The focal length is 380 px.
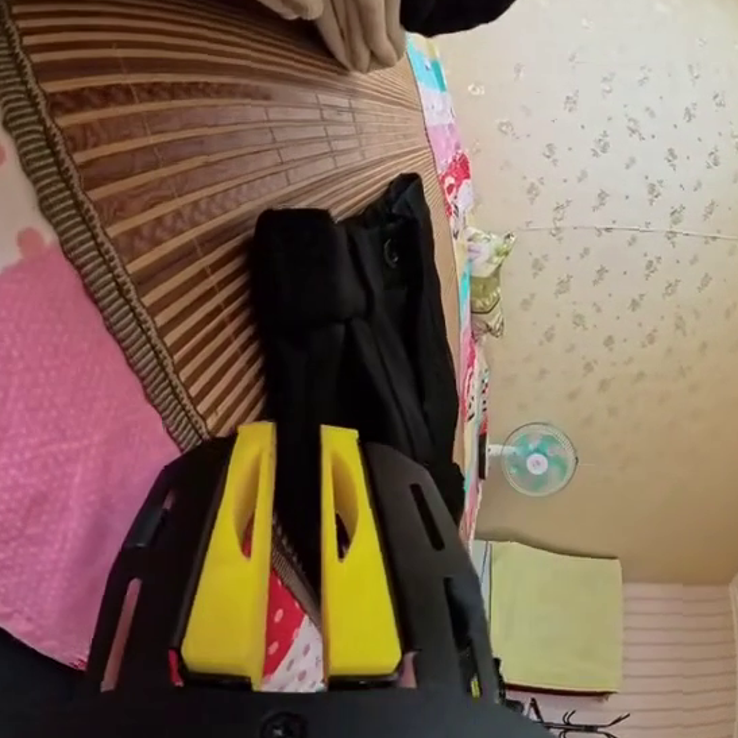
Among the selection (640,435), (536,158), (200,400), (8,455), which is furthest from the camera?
(640,435)

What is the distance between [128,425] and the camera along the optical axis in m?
0.13

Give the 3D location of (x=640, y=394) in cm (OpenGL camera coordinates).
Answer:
(164.1, -8.4, -201.5)

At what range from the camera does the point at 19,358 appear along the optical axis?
88 mm

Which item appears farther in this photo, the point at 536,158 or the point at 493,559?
the point at 493,559

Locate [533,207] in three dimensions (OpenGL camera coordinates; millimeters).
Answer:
(799, 783, -1698)

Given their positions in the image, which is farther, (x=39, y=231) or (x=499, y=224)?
(x=499, y=224)

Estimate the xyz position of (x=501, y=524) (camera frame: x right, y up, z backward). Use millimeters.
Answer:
(1132, -1227, -2909)

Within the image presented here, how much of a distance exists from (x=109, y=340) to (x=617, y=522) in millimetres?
3431

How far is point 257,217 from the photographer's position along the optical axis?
8.77 inches

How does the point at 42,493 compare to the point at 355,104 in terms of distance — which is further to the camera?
the point at 355,104

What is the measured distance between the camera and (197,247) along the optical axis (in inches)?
6.78

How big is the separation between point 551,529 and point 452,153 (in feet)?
9.19

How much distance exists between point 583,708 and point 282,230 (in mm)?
3512

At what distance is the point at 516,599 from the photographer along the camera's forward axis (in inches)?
98.68

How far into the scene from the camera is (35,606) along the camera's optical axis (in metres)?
0.09

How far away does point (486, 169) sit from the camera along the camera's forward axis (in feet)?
5.43

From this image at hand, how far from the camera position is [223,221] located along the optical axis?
192 mm

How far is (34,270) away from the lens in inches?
3.68

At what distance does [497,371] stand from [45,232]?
2325mm

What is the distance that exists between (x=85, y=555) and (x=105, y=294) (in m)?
0.10

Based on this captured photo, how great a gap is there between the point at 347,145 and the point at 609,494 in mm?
2974

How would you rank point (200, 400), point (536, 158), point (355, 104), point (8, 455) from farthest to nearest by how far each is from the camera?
point (536, 158)
point (355, 104)
point (200, 400)
point (8, 455)
